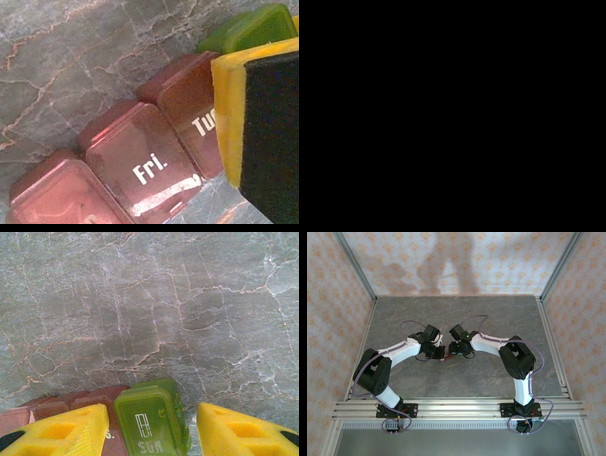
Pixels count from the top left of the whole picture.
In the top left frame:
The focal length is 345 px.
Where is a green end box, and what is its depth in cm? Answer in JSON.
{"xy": [255, 29], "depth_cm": 11.4}
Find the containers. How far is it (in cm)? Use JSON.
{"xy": [124, 178], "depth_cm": 10.9}
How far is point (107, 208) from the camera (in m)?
0.109
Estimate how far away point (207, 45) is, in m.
0.126
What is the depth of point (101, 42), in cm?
12.0
